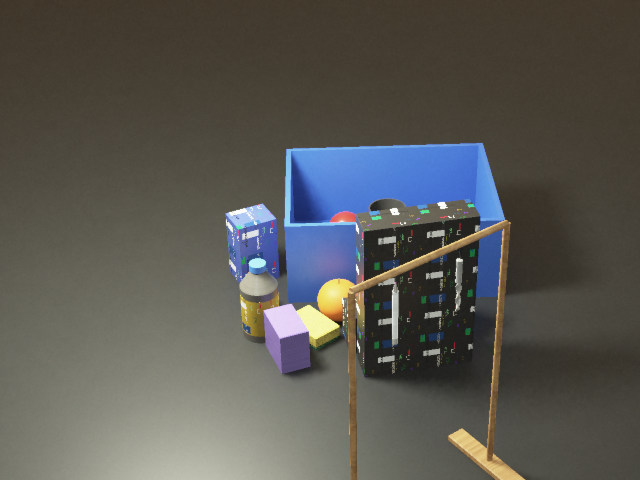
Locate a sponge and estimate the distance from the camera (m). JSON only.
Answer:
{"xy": [319, 327], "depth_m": 2.013}

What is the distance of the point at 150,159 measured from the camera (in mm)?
2626

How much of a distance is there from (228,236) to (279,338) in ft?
1.084

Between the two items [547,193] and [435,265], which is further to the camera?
[547,193]

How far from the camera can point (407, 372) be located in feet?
6.385

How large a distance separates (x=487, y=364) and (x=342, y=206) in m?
0.547

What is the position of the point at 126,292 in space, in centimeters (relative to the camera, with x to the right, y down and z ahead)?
(-37.4, 10.1, 217.2)

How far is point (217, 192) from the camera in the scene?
248.8cm

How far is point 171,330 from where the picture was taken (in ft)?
6.777

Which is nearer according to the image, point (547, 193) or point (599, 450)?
point (599, 450)

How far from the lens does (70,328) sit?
207.9 centimetres

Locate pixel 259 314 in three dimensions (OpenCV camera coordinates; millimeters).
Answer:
(-107, 132, 1991)

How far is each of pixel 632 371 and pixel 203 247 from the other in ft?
2.900

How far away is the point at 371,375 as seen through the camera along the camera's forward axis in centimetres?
193.7

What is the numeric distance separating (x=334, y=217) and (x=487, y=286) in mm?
347

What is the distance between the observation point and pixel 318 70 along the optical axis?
9.929 feet

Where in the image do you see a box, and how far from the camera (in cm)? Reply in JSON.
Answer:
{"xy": [418, 287], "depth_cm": 185.7}

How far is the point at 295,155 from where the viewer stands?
2.287 m

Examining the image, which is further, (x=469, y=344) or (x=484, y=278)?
(x=484, y=278)
